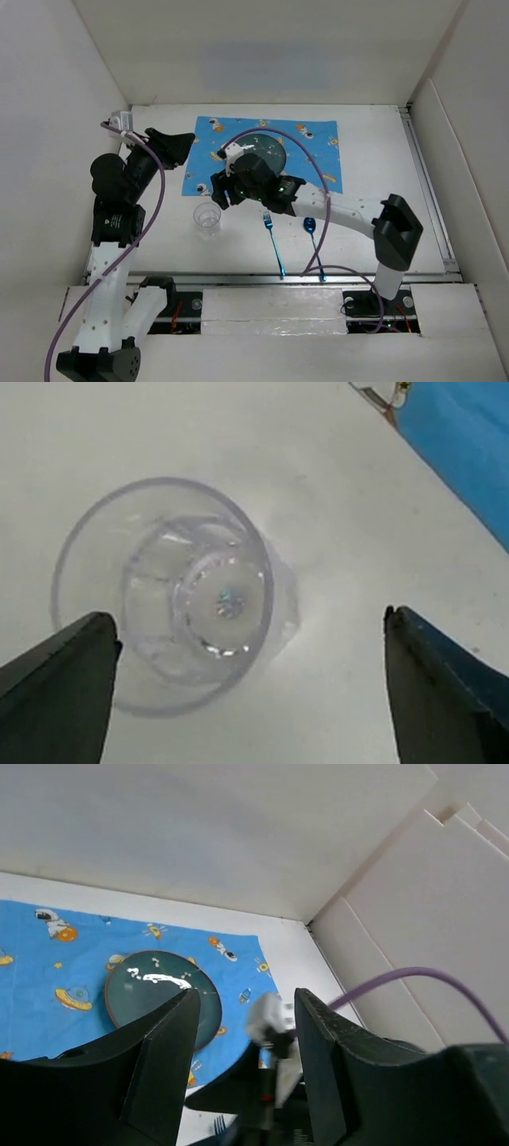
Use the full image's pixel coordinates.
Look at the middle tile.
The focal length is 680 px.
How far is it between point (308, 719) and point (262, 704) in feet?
0.071

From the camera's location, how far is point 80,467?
0.354 m

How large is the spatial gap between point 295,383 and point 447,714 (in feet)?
0.838

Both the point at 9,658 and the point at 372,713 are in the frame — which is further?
the point at 9,658

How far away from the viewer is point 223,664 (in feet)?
1.058

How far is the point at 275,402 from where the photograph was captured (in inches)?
12.83

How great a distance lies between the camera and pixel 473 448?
29.8 centimetres

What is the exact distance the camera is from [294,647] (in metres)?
0.314

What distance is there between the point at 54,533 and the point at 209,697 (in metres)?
0.157

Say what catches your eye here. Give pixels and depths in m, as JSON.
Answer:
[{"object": "cup", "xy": [176, 597], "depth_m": 0.332}]

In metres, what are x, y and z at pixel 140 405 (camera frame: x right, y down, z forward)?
(-0.058, -0.086, 0.347)

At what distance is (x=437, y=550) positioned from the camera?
29.9 cm

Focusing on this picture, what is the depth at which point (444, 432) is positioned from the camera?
0.302 m

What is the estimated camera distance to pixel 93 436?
353 mm

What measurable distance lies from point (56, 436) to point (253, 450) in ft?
0.360

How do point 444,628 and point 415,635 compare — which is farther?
point 444,628

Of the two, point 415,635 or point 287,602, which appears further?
point 287,602

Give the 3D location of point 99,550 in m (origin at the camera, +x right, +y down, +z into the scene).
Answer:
(-0.060, -0.009, 0.266)
